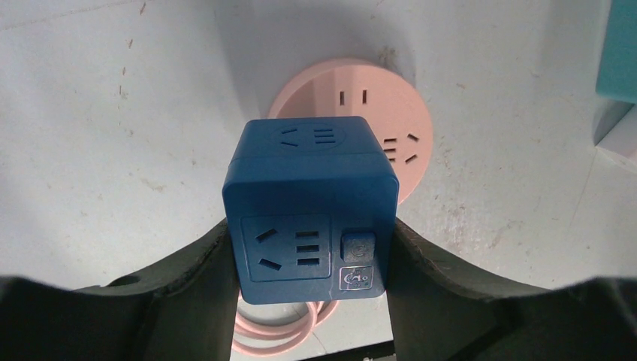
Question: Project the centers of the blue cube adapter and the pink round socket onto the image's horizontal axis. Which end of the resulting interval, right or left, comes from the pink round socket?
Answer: right

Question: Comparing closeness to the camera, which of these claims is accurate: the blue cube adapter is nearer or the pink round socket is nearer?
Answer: the blue cube adapter is nearer

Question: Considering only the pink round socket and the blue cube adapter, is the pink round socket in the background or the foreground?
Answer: the background

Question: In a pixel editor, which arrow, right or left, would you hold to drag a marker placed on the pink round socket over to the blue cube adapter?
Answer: left

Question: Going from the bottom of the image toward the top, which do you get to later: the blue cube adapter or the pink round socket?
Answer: the pink round socket

